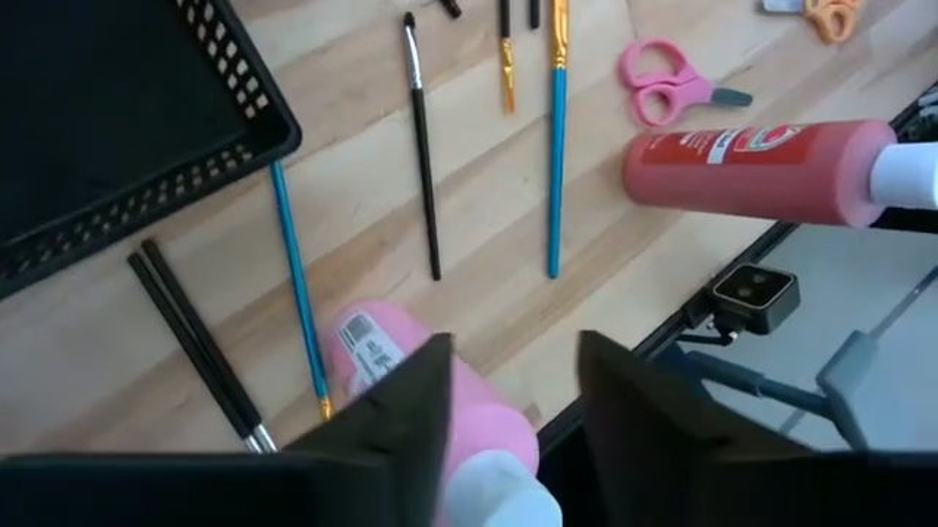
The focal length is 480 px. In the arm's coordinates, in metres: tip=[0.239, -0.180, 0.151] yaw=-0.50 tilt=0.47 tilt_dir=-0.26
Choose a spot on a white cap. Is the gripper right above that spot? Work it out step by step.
White cap: at (903, 177)
Where the gripper would land: (357, 237)
Gap right in the image ~ 0.193 m
Gap up in the image ~ 0.034 m
Image right, in the arm's axes = (cos(yaw), sin(yaw)) = (cos(-0.50), sin(-0.50)) = (0.878, -0.479)
Image up, in the arm's axes = (-sin(yaw), cos(yaw)) = (0.479, 0.878)
Move = gap right * image right + gap up * image up = 0.193 * (0.878, -0.479) + 0.034 * (0.479, 0.878) = (0.186, -0.063) m
Goal = tip + move = (0.239, -0.180) + (0.186, -0.063) = (0.425, -0.243) m
Distance to move = sqrt(0.186**2 + (-0.063)**2) = 0.196 m
Lined up (within 0.02 m)? 0.196 >= 0.02, so no
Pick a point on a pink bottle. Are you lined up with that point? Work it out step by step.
Pink bottle: at (822, 173)
Where the gripper would land: (357, 237)
Gap right in the image ~ 0.181 m
Gap up in the image ~ 0.035 m
Image right, in the arm's axes = (cos(yaw), sin(yaw)) = (cos(-0.50), sin(-0.50)) = (0.878, -0.479)
Image up, in the arm's axes = (-sin(yaw), cos(yaw)) = (0.479, 0.878)
Move = gap right * image right + gap up * image up = 0.181 * (0.878, -0.479) + 0.035 * (0.479, 0.878) = (0.176, -0.056) m
Goal = tip + move = (0.239, -0.180) + (0.176, -0.056) = (0.415, -0.236) m
Distance to move = sqrt(0.176**2 + (-0.056)**2) = 0.185 m
Lined up (within 0.02 m)? 0.185 >= 0.02, so no
